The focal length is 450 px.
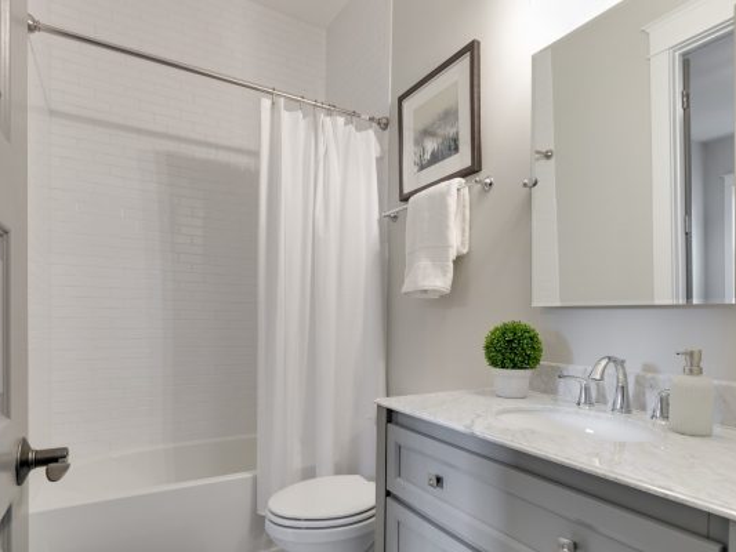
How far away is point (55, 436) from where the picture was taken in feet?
7.05

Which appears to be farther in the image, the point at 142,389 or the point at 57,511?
the point at 142,389

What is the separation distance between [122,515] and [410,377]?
1.20 m

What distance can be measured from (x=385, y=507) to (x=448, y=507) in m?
0.27

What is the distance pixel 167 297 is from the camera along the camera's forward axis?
2.46 m

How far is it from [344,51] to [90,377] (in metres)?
2.25

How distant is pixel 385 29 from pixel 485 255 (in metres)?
1.36

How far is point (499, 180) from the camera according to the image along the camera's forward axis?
1.54 meters

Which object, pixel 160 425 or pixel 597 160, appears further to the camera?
pixel 160 425

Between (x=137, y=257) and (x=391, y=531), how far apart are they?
6.29 feet

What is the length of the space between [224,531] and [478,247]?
1491 millimetres

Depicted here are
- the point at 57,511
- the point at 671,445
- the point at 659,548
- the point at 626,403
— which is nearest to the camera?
the point at 659,548

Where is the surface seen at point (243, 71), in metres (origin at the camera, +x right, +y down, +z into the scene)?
(-0.73, -1.21, 2.67)

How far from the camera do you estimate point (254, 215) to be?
273 centimetres

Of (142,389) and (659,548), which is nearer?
(659,548)

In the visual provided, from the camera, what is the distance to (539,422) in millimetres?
1153

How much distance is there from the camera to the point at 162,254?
2455mm

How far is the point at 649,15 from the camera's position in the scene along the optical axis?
1.13 meters

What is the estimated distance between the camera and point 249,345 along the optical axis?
2.67 metres

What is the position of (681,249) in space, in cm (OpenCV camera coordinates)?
(72, -6, 104)

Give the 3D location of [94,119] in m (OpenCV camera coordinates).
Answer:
(-1.38, -0.79, 2.30)

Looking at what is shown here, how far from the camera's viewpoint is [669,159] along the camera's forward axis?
107 centimetres

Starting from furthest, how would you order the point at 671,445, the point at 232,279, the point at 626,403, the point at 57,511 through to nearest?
the point at 232,279 > the point at 57,511 > the point at 626,403 > the point at 671,445
